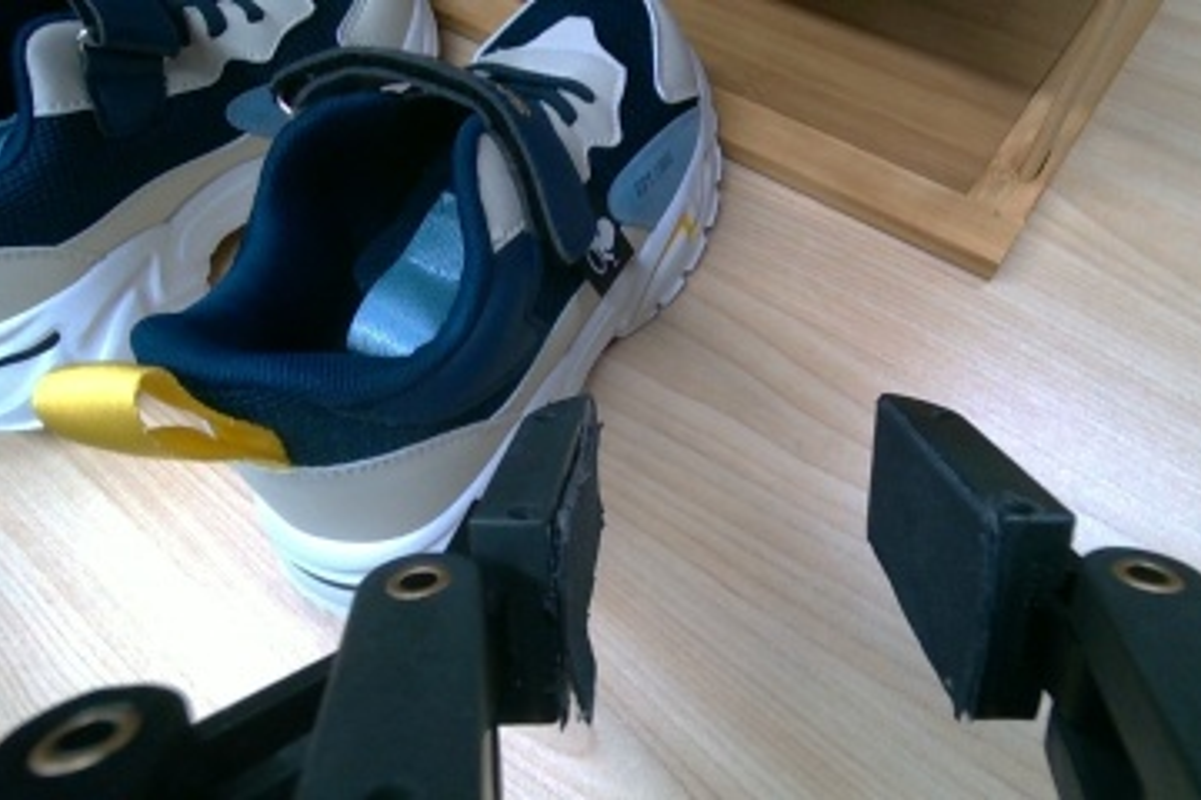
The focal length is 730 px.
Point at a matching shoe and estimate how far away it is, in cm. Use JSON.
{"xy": [482, 215], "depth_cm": 15.7}
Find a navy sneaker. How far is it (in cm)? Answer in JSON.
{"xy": [115, 168], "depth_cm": 22.5}
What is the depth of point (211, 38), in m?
0.235
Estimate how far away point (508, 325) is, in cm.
16.8
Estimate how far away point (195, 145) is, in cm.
24.2
